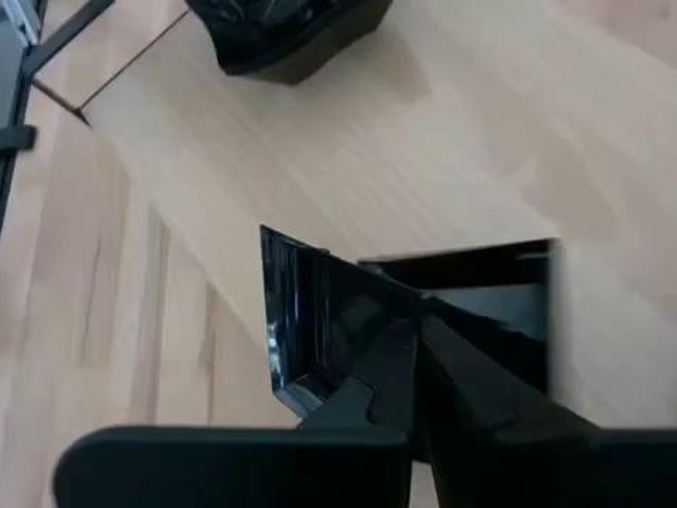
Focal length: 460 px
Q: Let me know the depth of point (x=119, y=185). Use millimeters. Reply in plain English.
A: The estimated depth of point (x=119, y=185) from the camera is 433 millimeters.
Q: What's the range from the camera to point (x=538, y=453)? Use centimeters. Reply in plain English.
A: The range from the camera to point (x=538, y=453) is 4 centimeters.
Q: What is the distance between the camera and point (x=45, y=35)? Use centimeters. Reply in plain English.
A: From where the picture was taken, point (x=45, y=35) is about 53 centimeters away.
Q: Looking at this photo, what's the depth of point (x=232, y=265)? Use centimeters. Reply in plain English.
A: The distance between the lens and point (x=232, y=265) is 20 centimeters.
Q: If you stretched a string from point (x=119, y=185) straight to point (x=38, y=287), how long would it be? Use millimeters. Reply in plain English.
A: Measured point to point, point (x=119, y=185) and point (x=38, y=287) are 114 millimeters apart.
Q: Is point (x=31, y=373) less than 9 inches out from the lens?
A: No
